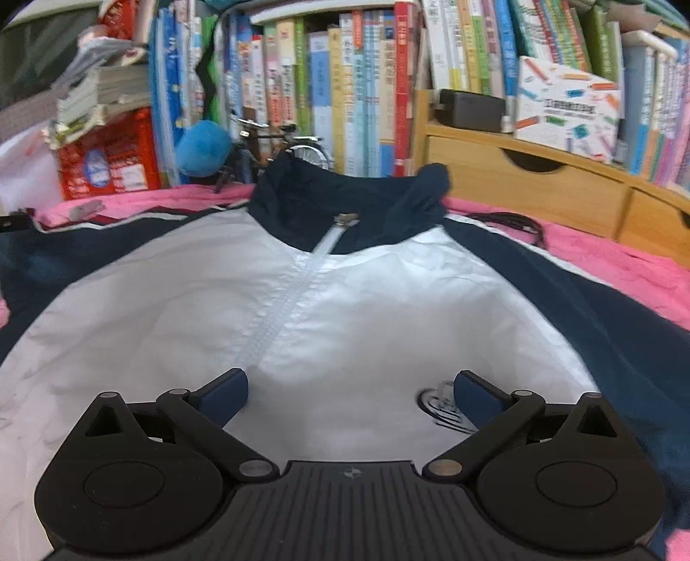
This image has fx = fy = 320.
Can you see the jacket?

Yes.

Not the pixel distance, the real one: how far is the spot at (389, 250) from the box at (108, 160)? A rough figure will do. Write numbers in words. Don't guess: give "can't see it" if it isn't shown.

Fifty-one centimetres.

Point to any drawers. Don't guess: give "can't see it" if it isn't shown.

(531, 190)

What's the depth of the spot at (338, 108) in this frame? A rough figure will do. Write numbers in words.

Thirty-four centimetres.

